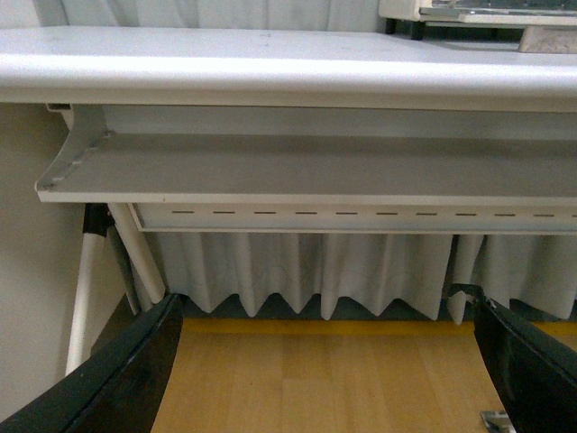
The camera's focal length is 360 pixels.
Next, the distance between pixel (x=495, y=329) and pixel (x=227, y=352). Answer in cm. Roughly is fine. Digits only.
84
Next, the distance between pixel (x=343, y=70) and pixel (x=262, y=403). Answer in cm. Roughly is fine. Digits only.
72
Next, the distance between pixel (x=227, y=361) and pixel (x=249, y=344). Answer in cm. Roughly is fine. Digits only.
6
